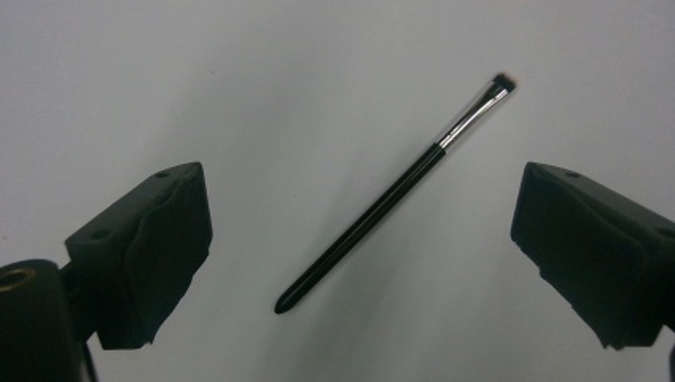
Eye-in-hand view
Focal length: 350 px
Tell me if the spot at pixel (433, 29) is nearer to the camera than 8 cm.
No
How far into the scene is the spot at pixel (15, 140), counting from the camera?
17.1 cm
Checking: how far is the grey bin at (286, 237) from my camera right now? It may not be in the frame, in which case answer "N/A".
N/A
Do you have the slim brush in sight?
Yes
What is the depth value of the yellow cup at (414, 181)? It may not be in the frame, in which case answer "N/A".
N/A
